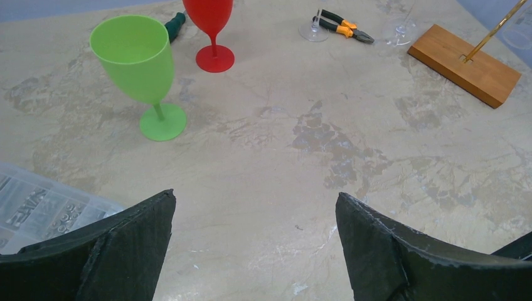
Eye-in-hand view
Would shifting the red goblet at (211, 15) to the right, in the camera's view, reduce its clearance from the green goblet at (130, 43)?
No

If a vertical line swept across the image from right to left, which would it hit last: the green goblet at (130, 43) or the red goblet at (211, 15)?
The green goblet

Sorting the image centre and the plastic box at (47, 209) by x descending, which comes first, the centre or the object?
The centre

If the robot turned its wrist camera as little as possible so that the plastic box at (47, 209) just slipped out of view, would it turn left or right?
Right

